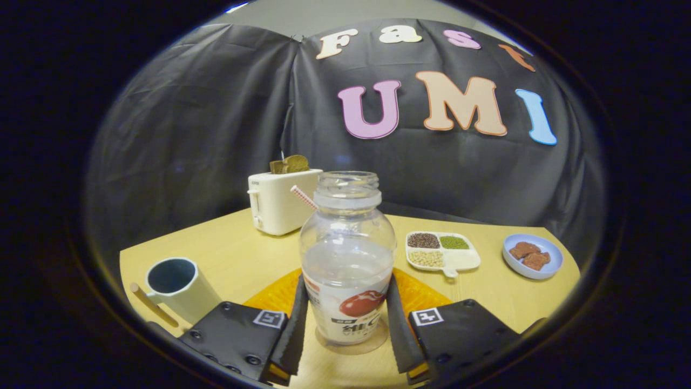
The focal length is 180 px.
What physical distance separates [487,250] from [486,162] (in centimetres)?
42.5

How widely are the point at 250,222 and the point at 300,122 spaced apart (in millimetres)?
806

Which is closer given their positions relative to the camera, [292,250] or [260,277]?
[260,277]

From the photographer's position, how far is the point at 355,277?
0.090 metres

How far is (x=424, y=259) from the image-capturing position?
0.839 feet

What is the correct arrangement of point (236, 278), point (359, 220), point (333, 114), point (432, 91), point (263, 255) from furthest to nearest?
1. point (333, 114)
2. point (432, 91)
3. point (263, 255)
4. point (236, 278)
5. point (359, 220)

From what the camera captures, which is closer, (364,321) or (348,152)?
(364,321)

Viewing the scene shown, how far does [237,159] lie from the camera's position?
34.52 inches

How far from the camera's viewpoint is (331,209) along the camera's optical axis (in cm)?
9.5

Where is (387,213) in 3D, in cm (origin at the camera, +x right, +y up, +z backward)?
(17.4, -6.1, -80.6)

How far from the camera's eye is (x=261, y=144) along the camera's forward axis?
38.72 inches

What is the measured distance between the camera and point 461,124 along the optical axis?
511mm

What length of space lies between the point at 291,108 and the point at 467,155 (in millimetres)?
1127

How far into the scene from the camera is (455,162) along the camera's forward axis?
1.884 feet

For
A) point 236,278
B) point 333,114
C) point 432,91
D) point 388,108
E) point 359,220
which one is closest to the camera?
point 359,220

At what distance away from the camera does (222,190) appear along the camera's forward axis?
32.70 inches

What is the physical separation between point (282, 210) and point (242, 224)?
0.179m

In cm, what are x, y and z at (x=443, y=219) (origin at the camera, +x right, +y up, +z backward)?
(38.9, -8.4, -66.6)

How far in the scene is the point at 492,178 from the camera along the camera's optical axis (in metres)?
0.505

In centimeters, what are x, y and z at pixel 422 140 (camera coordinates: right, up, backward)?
(28.4, 27.7, -61.9)

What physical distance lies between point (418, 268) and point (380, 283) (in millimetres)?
186

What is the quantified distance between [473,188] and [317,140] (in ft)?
2.689

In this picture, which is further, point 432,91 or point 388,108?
point 388,108
